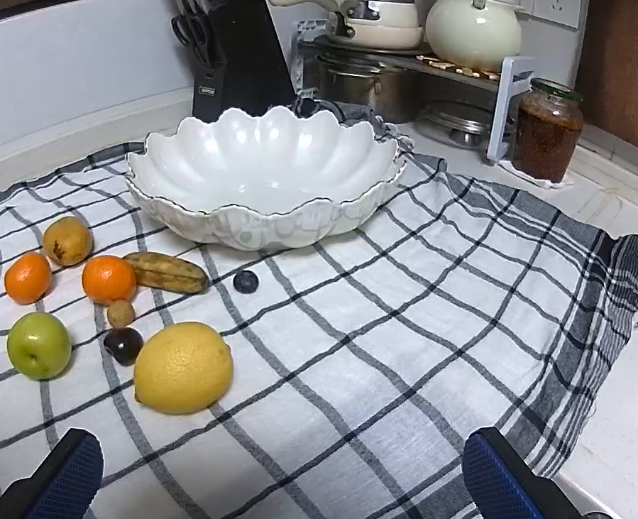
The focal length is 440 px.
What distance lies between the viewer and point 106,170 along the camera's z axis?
0.549 m

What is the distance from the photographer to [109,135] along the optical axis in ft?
2.053

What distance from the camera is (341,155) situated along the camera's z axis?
52.6 centimetres

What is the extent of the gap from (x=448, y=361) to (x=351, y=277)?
0.116 metres

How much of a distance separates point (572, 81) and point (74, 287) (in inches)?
30.86

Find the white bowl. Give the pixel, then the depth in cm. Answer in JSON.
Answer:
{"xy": [269, 184], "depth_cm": 51.1}

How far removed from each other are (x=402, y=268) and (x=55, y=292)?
0.318 meters

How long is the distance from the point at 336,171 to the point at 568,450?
393 millimetres

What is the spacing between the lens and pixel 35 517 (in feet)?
0.194

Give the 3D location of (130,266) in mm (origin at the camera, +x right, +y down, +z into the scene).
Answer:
(-149, 4, 324)

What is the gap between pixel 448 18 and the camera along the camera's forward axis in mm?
589

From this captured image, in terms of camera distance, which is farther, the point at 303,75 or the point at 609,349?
the point at 303,75

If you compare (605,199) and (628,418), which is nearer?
(628,418)

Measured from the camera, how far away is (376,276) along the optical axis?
38.3 centimetres

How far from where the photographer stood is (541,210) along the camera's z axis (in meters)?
0.497

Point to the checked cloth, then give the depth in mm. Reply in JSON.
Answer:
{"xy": [347, 383], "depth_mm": 284}

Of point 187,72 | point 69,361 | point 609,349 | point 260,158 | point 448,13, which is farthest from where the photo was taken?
point 187,72

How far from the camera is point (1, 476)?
0.195 m

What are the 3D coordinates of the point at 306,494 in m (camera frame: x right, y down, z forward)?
(-0.005, 0.132, 0.221)
